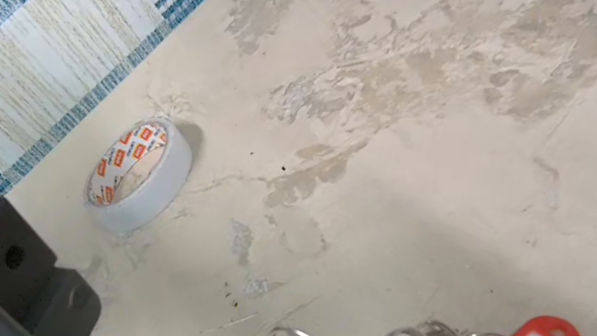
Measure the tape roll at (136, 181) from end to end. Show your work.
Actual size ≈ 8.6 cm
Endpoints: (94, 214), (184, 137)
Size in the image = √((184 − 94)² + (214 − 137)²) = 118 px
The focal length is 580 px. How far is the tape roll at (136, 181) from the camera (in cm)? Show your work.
Depth = focal length × actual size ÷ size in the image = 580 × 8.6 ÷ 118 = 42.3 cm
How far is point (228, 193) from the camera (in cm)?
40.2
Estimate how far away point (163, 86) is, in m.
0.549
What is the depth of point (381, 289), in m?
0.289
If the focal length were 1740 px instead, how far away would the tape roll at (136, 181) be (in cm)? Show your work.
Depth = focal length × actual size ÷ size in the image = 1740 × 8.6 ÷ 118 = 126.8 cm
